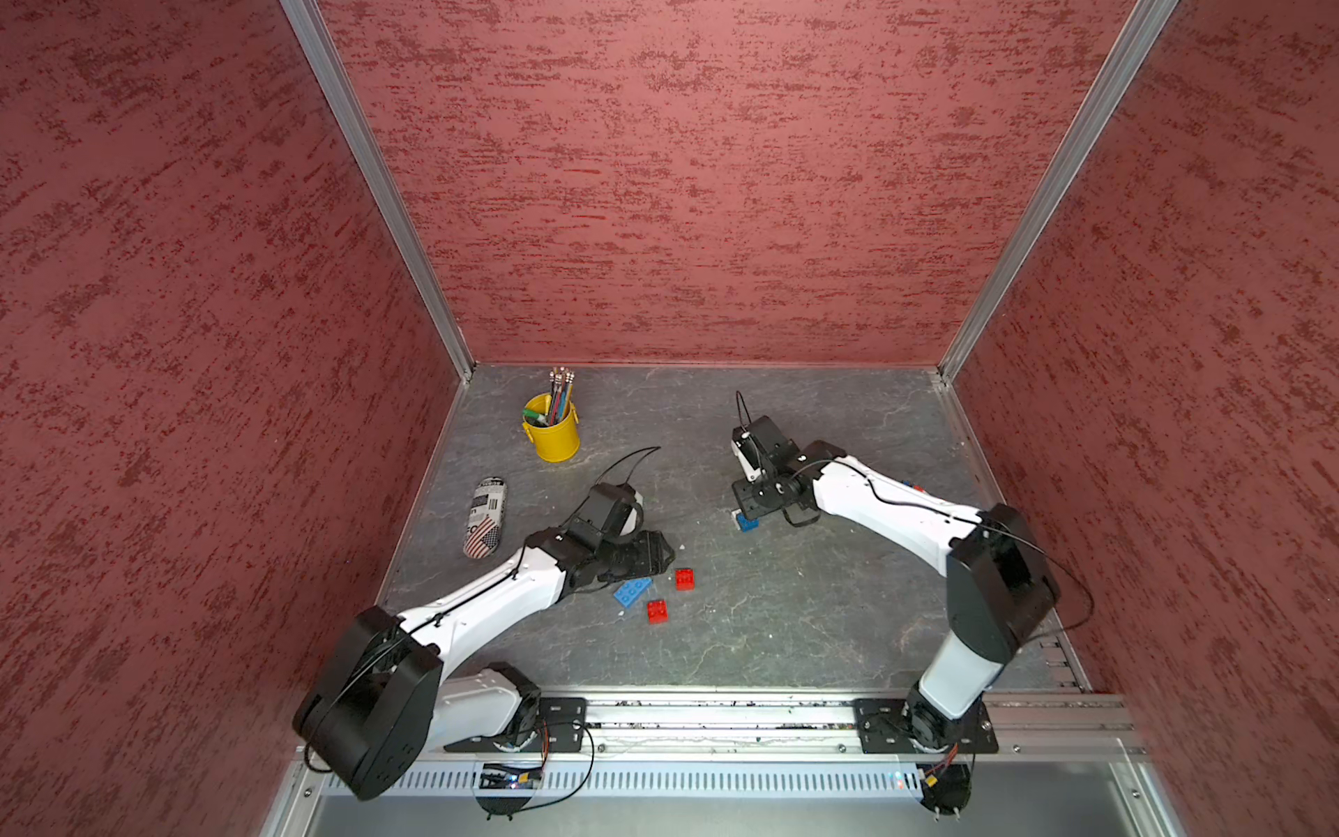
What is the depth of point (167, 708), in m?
0.550
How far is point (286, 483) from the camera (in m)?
0.709
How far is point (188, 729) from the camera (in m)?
0.573
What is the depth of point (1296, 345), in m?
0.557
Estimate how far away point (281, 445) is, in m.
0.700
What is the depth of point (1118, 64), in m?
0.757
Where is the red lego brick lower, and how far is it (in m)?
(657, 613), 0.850 m
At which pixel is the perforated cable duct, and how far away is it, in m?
(582, 782), 0.701 m
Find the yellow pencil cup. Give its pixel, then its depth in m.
(559, 442), 1.025 m
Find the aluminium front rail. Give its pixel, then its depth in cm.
(1076, 723), 77.2 cm
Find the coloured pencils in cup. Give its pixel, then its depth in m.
(562, 379), 0.970 m
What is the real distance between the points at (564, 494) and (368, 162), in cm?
67.7
